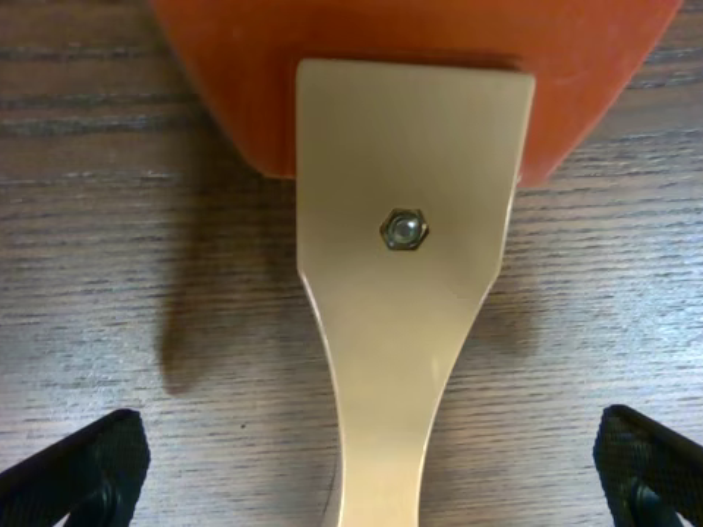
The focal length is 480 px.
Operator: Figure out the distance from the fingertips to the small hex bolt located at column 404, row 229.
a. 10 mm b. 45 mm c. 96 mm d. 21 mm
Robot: b. 45 mm
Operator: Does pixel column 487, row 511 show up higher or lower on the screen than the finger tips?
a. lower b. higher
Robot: a. lower
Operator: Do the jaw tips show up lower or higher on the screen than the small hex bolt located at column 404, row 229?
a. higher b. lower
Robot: b. lower
